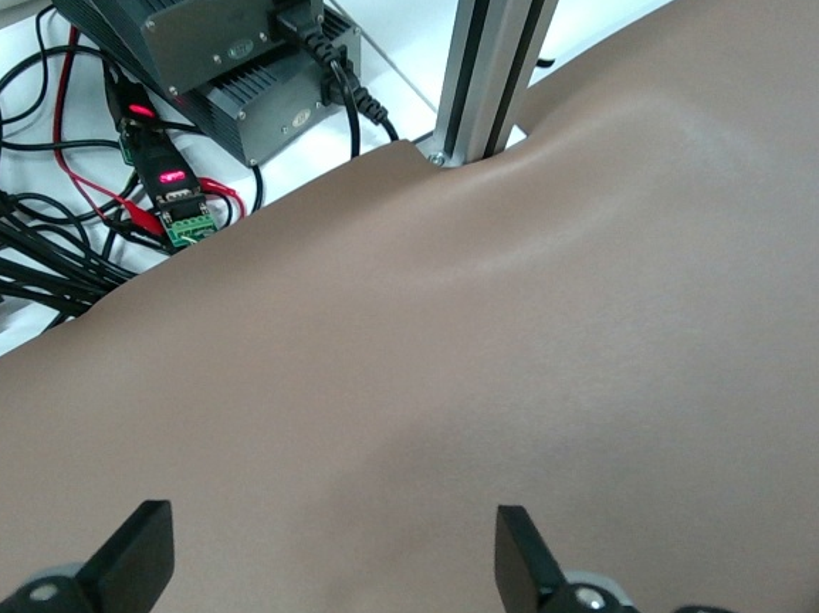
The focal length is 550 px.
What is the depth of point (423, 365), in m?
0.338
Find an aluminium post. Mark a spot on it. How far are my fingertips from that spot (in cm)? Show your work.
Where the fingertips would meet: pixel (334, 536), depth ≈ 16.4 cm
Aluminium post: pixel (486, 67), depth ≈ 31.4 cm
Ahead = object depth - fingertip depth = 31.4 - 16.4 = 15.0 cm
Right of the fingertips ≈ 7.7 cm
Down from the fingertips ≈ -21.2 cm
Distance = √(ahead² + right² + down²) = √(15.0² + 7.7² + (-21.2)²) = 27.1 cm
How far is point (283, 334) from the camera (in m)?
0.345
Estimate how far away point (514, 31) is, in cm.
29.6
